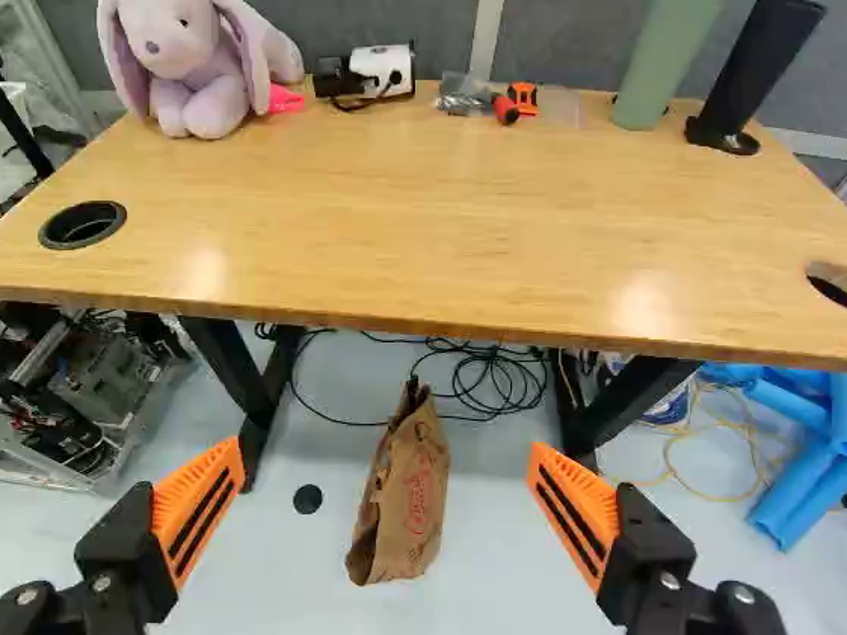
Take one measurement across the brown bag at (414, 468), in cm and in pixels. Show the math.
True span ≈ 33.4 cm
Edges: (385, 579), (432, 404)
Span in pixels = √((432 - 385)² + (579 - 404)²) = 181 px
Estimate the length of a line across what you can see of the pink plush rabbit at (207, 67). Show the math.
True span ≈ 30.9 cm
Edges: (107, 67), (302, 67)
Span in pixels = 302 - 107 = 195 px
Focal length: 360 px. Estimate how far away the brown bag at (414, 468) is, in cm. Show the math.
Depth = focal length · true span / span in pixels = 360 · 33.4 / 181 = 66.4 cm
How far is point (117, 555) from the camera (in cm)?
10.3
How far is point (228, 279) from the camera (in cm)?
35.4
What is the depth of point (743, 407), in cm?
109.8
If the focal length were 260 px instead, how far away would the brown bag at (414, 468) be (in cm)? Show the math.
Depth = focal length · true span / span in pixels = 260 · 33.4 / 181 = 48.0 cm
